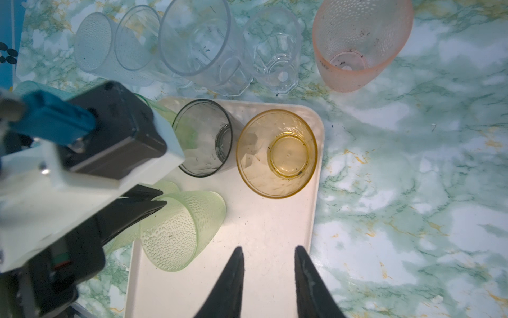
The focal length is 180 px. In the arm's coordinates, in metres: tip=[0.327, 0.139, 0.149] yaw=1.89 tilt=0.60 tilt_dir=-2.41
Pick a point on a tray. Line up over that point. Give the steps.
Tray: at (267, 225)
Spot straight below the gripper: (293, 204)
Gap right in the picture ≈ -0.035 m
Gap up in the picture ≈ -0.027 m
Picture right, in the arm's axes = (cos(yaw), sin(yaw)) = (cos(1.89), sin(1.89)) = (-0.314, 0.949)
Picture up, in the arm's axes = (-sin(yaw), cos(yaw)) = (-0.949, -0.314)
Move = gap right · picture right + gap up · picture up = -0.035 · (-0.314, 0.949) + (-0.027) · (-0.949, -0.314) = (0.037, -0.025) m
Goal = tip + move = (0.327, 0.139) + (0.037, -0.025) = (0.364, 0.114) m
Distance to move = √(0.037² + (-0.025)²) = 0.045 m
Lined up already (within 0.02 m)? 0.045 ≥ 0.02, so no
